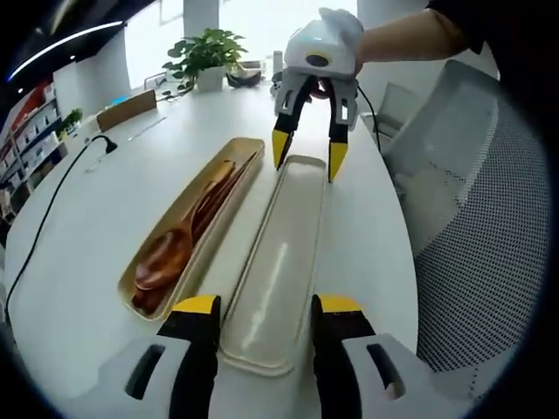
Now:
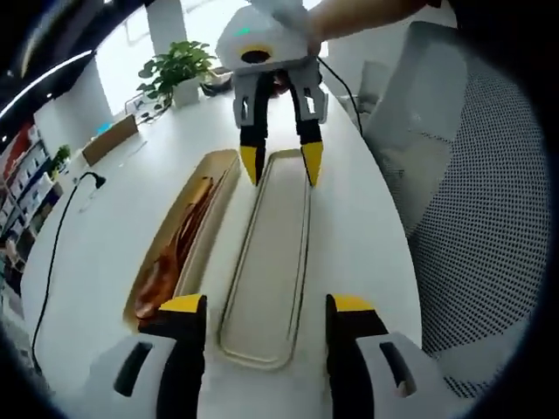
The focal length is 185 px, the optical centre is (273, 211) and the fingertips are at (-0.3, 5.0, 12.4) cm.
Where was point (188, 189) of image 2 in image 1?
[208, 170]
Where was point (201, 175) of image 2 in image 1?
[223, 158]
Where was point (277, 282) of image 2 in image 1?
[289, 280]
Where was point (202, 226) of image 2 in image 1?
[223, 207]
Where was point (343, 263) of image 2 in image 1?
[352, 268]
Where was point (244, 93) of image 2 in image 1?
[290, 88]
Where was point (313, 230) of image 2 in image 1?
[324, 228]
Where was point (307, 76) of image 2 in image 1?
[349, 89]
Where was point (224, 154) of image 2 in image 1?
[249, 143]
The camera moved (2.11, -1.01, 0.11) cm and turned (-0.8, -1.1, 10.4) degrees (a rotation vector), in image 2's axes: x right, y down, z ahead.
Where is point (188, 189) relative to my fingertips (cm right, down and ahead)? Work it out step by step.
In image 1: (208, 170)
Lens distortion: too large to triangulate
Depth by eye ≈ 20.0 cm
Right of the camera ≈ -9.9 cm
Down from the camera ≈ -2.5 cm
Offset = (right, down, depth) - fingertips = (-9.9, -2.5, 20.0) - (-0.3, 5.0, 12.4) = (-9.6, -7.5, 7.6) cm
Between the fingers? no
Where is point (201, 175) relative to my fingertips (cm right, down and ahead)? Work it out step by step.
In image 1: (223, 158)
Lens distortion: too large to triangulate
Depth by eye ≈ 22.6 cm
Right of the camera ≈ -9.4 cm
Down from the camera ≈ -4.6 cm
Offset = (right, down, depth) - fingertips = (-9.4, -4.6, 22.6) - (-0.3, 5.0, 12.4) = (-9.1, -9.6, 10.2) cm
Between the fingers? no
